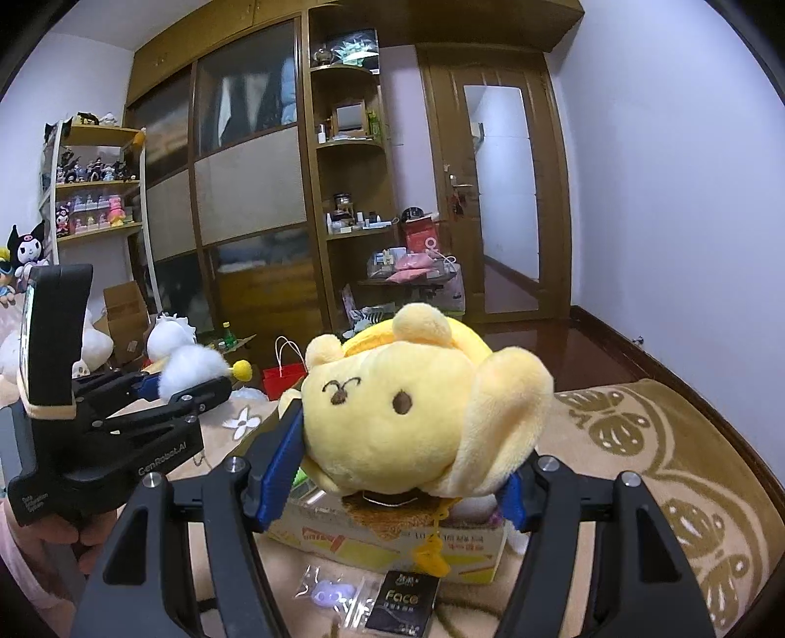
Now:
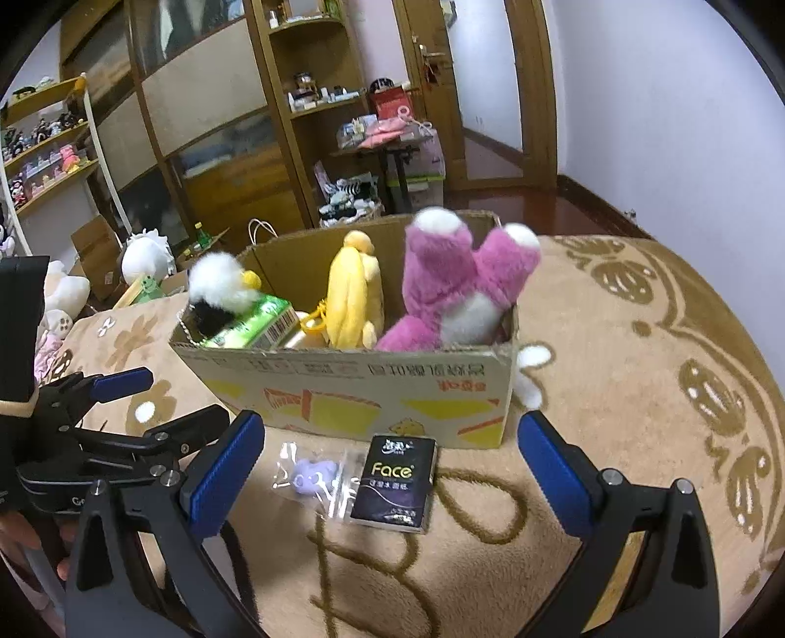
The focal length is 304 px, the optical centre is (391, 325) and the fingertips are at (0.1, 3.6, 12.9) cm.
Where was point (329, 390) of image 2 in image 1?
[361, 538]
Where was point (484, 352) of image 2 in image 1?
[484, 529]
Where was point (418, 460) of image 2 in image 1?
[424, 592]
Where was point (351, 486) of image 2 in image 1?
[366, 605]
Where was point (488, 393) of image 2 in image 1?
[484, 551]
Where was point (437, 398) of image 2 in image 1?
[446, 553]
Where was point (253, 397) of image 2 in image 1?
[291, 528]
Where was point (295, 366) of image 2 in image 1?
[339, 521]
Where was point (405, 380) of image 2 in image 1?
[423, 540]
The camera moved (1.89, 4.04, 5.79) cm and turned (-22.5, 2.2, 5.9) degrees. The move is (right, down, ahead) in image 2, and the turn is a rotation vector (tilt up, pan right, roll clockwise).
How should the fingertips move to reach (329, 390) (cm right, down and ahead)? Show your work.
Same point in image 1: (361, 538)
Lens distortion: large, but it has little effect on this depth
Without the rotation = (361, 538) rotated by (22.5, -2.2, -5.9) degrees = (368, 395)
Shift in x = 368 - 329 = 39 px
Pixels from centre = 368 - 391 = -23 px
Depth = (focal length · move right - pixels from centre · move ahead) / shift = (304 · 1.89 - (-23) · 5.79) / 39 = (574.56 - (-133.17)) / 39 = 707.73 / 39 = 18.1 cm
Right of the camera = (x - centre x) · depth / focal length = (329 - 391) · 18.1 / 304 = -3.7 cm
Down from the camera = (y - centre y) · depth / focal length = (390 - 325) · 18.1 / 304 = 3.9 cm
From the fingertips = (right, down, depth) - fingertips = (-3.7, 3.9, 18.1) - (0.1, 3.6, 12.9) = (-3.8, 0.3, 5.2) cm
Would the fingertips close on that exact spot? no
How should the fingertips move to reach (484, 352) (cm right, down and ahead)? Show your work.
Same point in image 1: (484, 529)
Lens distortion: too large to triangulate
Estimated depth ≈ 12.7 cm
Right of the camera = (x - centre x) · depth / focal length = (484 - 391) · 12.7 / 304 = 3.9 cm
Down from the camera = (y - centre y) · depth / focal length = (352 - 325) · 12.7 / 304 = 1.1 cm
From the fingertips = (right, down, depth) - fingertips = (3.9, 1.1, 12.7) - (0.1, 3.6, 12.9) = (3.8, -2.5, -0.2) cm
Would the fingertips close on that exact spot? no
